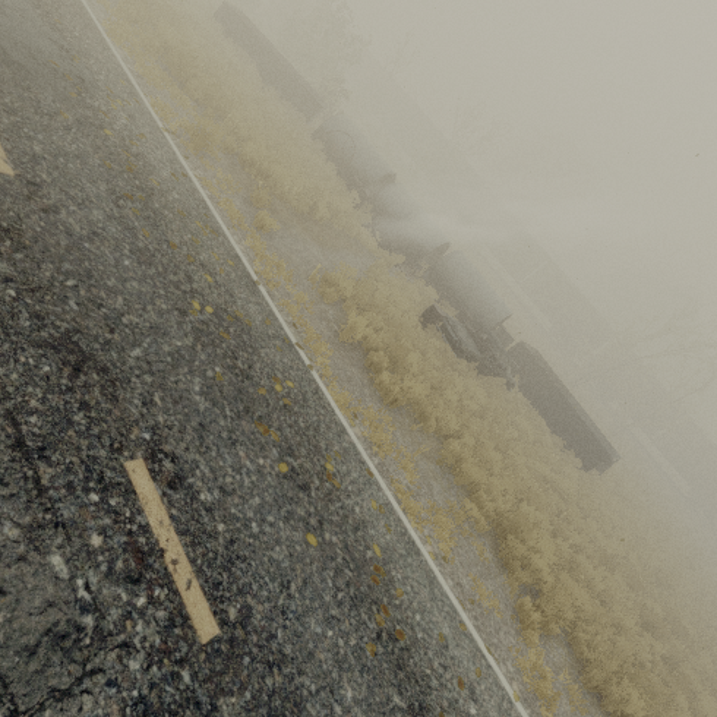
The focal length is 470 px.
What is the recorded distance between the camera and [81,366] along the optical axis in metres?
4.21

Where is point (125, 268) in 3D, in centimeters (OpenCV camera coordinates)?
(-271, -107, 545)

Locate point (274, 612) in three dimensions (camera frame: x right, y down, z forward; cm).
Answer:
(-71, 214, 420)

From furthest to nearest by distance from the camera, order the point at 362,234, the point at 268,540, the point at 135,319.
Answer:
1. the point at 362,234
2. the point at 135,319
3. the point at 268,540

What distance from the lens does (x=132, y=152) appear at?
7.33 meters

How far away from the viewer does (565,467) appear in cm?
1601

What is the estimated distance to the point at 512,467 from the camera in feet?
39.3

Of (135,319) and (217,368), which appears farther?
(217,368)

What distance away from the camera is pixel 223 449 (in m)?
4.89

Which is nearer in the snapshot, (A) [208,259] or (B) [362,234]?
(A) [208,259]

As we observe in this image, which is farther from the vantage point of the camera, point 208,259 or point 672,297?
point 672,297

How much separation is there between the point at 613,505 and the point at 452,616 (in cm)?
1534

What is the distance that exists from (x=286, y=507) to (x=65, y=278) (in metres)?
3.21

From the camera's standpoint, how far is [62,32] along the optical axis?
26.6 ft

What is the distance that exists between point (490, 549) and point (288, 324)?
17.8ft

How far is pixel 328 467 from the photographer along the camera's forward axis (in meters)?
6.11

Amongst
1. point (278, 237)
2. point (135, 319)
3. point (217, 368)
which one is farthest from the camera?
point (278, 237)
